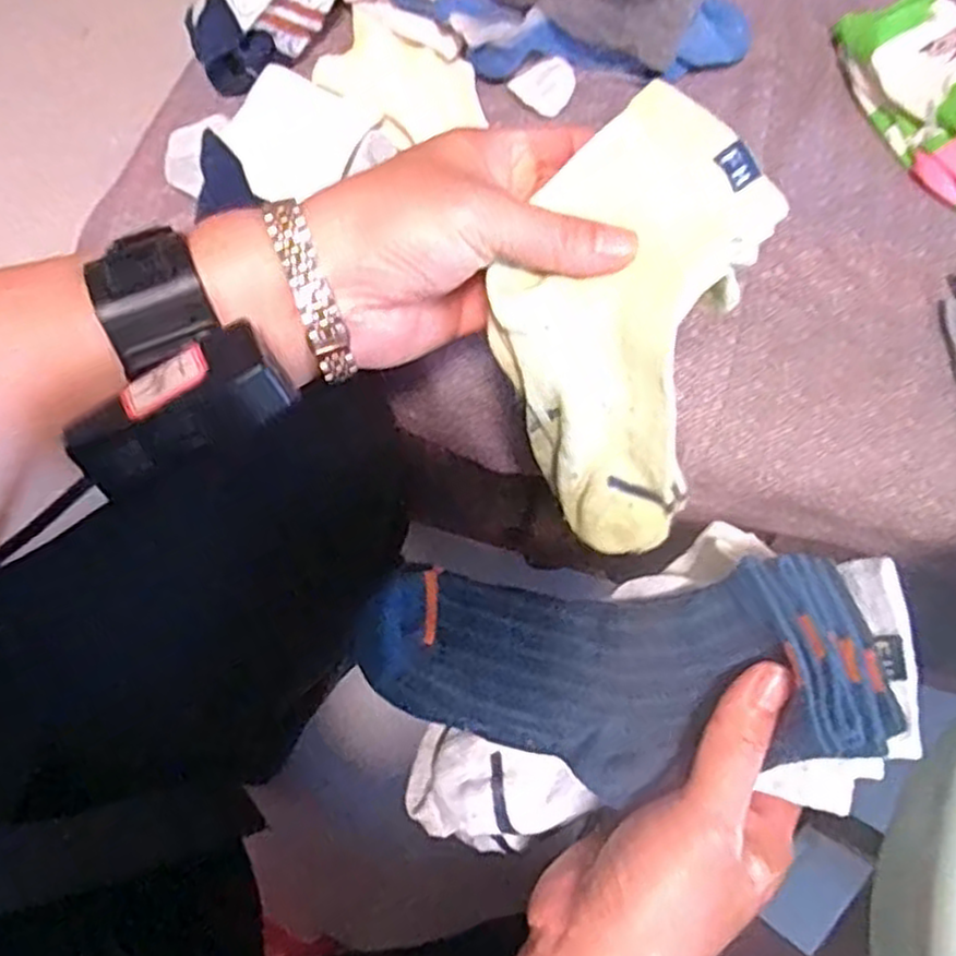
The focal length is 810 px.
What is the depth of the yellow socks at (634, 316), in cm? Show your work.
Endpoints: (715, 116), (569, 528)
Real span ≈ 17.3 cm
Span in the image = √((715 − 569)² + (528 − 116)²) = 437 px
Depth = focal length × real span ÷ span in the image = 810 × 17.3 ÷ 437 = 32.1 cm
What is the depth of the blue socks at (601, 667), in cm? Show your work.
Endpoints: (367, 681), (904, 664)
Real span ≈ 20.9 cm
Span in the image = √((904 − 367)² + (681 − 664)²) = 537 px
Depth = focal length × real span ÷ span in the image = 810 × 20.9 ÷ 537 = 31.5 cm
